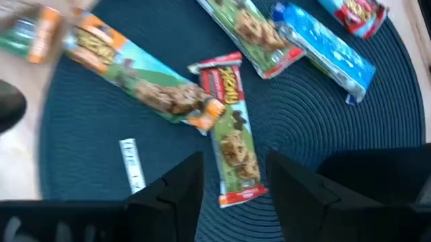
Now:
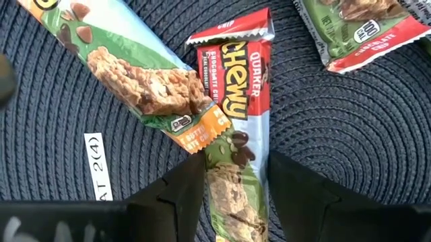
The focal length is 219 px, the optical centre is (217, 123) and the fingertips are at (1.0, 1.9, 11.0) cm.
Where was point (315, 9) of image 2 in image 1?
[248, 48]
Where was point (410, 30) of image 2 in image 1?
[296, 52]
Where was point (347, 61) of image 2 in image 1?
[271, 72]
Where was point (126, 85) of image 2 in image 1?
[160, 98]
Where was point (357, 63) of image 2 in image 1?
[277, 72]
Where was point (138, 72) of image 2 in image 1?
[166, 89]
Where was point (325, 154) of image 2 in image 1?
[275, 129]
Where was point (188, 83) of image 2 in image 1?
[195, 91]
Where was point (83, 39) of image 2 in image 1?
[131, 77]
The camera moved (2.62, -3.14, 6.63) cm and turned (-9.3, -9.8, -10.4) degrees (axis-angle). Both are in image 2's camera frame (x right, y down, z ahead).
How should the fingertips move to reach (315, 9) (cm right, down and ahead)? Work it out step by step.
In image 1: (248, 48)
Lens distortion: small
Without the rotation = (248, 48) rotated by (9.3, 9.8, 10.4) degrees = (310, 12)
Shift in x = 310 - 315 = -5 px, too small to triangulate
Depth: about 9.6 cm
Right of the camera = (x - centre x) * depth / focal length = (315 - 217) * 9.6 / 219 = 4.3 cm
Down from the camera = (y - centre y) * depth / focal length = (9 - 123) * 9.6 / 219 = -5.0 cm
Offset = (right, down, depth) - fingertips = (4.3, -5.0, 9.6) - (1.0, 1.9, 11.0) = (3.3, -6.9, -1.4) cm
Between the fingers? no
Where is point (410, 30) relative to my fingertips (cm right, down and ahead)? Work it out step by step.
In image 1: (296, 52)
Lens distortion: small
Without the rotation = (296, 52) rotated by (9.3, 9.8, 10.4) degrees = (366, 24)
Shift in x = 366 - 410 = -44 px
Pixels from centre = 366 - 217 = 149 px
Depth = (focal length * move right - pixels from centre * move ahead) / shift = (219 * 2.62 - 149 * 6.63) / (-44) = (573.78 - 987.87) / (-44) = -414.09 / (-44) = 9.4 cm
Right of the camera = (x - centre x) * depth / focal length = (410 - 217) * 9.4 / 219 = 8.3 cm
Down from the camera = (y - centre y) * depth / focal length = (30 - 123) * 9.4 / 219 = -4.0 cm
Offset = (right, down, depth) - fingertips = (8.3, -4.0, 9.4) - (1.0, 1.9, 11.0) = (7.3, -5.9, -1.6) cm
Between the fingers? no
